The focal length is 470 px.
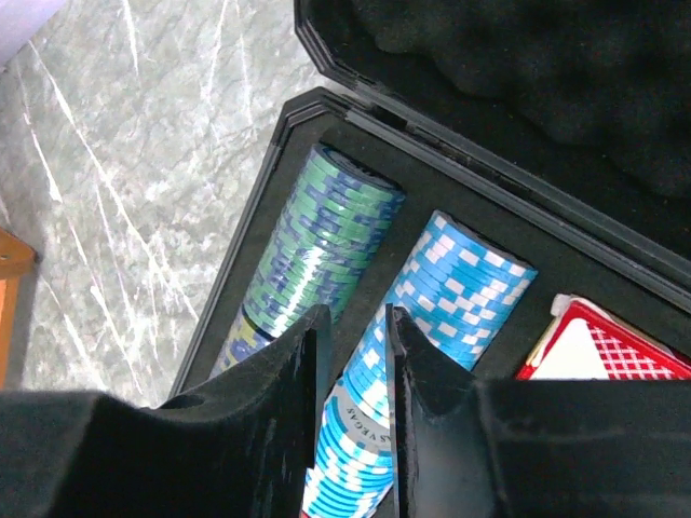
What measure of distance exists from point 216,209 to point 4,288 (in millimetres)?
171

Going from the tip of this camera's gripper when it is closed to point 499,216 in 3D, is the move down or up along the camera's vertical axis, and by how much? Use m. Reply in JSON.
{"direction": "up", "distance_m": 0.032}

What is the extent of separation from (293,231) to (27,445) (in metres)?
0.14

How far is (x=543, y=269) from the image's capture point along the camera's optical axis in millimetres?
146

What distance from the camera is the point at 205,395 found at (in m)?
0.08

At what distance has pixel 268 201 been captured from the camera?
18.6 cm

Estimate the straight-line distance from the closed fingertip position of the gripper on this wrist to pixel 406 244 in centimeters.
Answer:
3.2

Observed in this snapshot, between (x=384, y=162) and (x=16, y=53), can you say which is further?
(x=16, y=53)

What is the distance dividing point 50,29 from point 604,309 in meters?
0.35

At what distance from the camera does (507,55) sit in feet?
0.45

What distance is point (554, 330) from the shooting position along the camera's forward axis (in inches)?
5.47

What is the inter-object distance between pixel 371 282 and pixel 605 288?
0.08 m

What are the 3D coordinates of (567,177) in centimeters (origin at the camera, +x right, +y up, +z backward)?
(6.7, 2.5, -13.6)

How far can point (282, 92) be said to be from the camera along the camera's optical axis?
0.24m

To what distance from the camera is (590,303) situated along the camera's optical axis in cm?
13.5

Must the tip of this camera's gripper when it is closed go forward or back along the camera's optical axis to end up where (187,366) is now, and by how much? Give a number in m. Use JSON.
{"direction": "forward", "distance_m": 0.069}

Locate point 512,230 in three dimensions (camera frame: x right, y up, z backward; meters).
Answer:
(0.054, 0.009, -0.149)

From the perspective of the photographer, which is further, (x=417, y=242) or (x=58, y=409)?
(x=417, y=242)

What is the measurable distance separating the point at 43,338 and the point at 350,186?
308 millimetres

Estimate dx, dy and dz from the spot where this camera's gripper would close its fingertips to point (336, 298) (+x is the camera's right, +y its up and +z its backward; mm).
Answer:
(-7, 4, -23)

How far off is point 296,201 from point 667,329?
0.410ft

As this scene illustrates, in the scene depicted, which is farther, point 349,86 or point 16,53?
point 16,53

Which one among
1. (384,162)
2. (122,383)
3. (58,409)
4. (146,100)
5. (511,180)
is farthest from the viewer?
(122,383)

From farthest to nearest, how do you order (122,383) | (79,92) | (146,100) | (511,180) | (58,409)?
(122,383)
(79,92)
(146,100)
(511,180)
(58,409)

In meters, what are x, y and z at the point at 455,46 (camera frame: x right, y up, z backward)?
(0.035, 0.067, -0.145)

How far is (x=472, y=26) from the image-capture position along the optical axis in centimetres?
14.0

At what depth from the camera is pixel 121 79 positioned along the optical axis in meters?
0.28
